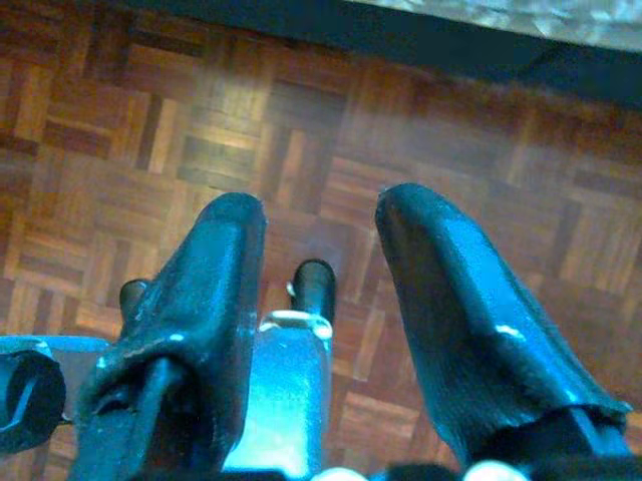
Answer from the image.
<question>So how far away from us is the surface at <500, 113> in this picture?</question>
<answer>Approx. 656 millimeters</answer>
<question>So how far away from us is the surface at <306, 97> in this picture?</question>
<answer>Approx. 676 millimeters</answer>
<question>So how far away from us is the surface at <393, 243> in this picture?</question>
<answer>Approx. 93 millimeters</answer>
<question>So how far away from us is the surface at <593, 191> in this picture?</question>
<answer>Approx. 659 millimeters</answer>
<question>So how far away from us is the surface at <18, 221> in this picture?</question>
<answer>Approx. 734 millimeters</answer>
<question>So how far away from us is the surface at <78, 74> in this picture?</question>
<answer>Approx. 702 millimeters</answer>
